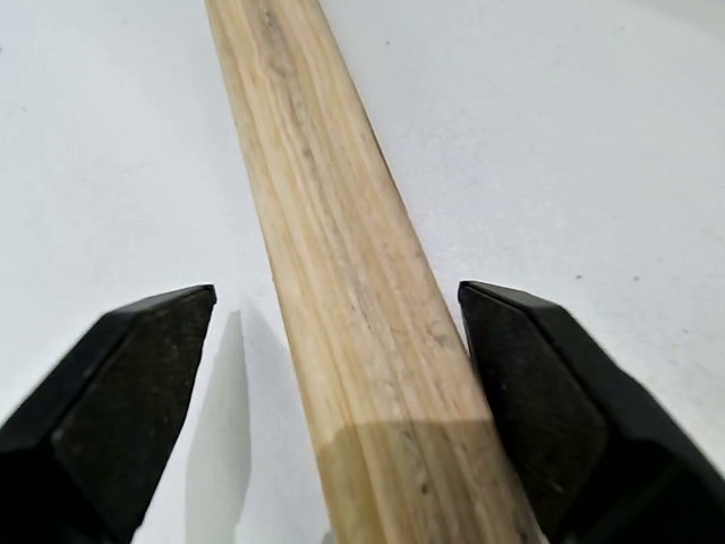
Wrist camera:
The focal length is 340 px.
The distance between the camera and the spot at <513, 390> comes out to 0.072 m.
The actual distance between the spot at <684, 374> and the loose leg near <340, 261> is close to 0.096 m.
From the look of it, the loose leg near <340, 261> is 0.087 m from the camera.
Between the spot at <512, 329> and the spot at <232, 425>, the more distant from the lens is the spot at <232, 425>.
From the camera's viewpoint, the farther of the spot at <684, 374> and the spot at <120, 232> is the spot at <120, 232>.
